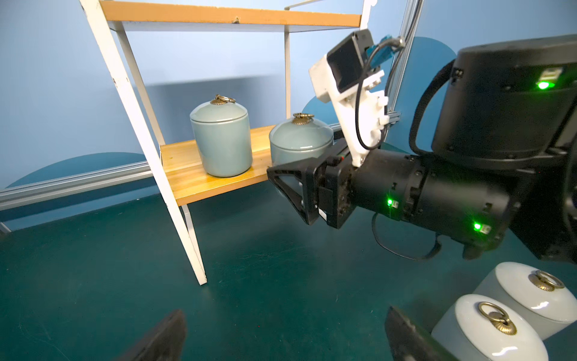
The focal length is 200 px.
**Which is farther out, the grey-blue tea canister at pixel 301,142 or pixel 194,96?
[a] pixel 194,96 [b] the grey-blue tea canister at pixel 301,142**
a

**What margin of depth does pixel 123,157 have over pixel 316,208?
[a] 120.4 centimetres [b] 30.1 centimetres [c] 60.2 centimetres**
b

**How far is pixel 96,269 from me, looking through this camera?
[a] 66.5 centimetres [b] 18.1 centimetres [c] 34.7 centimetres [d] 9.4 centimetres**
c

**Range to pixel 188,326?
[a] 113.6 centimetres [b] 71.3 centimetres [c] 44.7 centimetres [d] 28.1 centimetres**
d

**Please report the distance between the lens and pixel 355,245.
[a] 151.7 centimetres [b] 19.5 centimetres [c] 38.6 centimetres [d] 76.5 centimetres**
c

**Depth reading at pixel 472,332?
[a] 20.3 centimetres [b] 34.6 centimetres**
a

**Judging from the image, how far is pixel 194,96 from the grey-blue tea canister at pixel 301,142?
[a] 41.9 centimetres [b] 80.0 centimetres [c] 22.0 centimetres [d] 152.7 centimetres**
a

